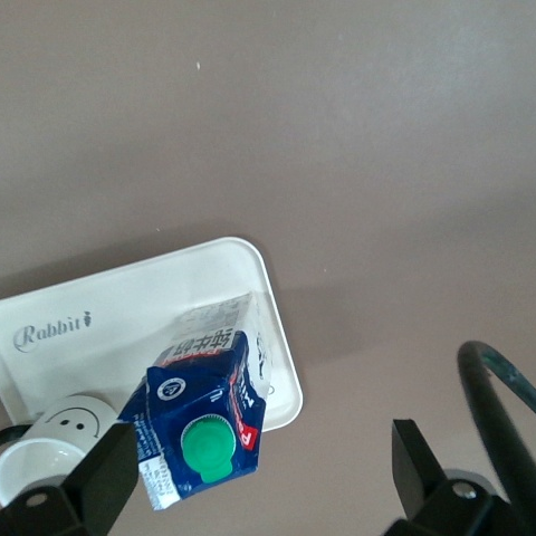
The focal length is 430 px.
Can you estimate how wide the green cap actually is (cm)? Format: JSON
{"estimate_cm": 3.1}
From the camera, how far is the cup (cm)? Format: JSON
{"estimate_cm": 41.9}
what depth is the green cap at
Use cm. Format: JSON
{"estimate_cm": 25.4}
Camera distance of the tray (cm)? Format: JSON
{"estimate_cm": 45.0}
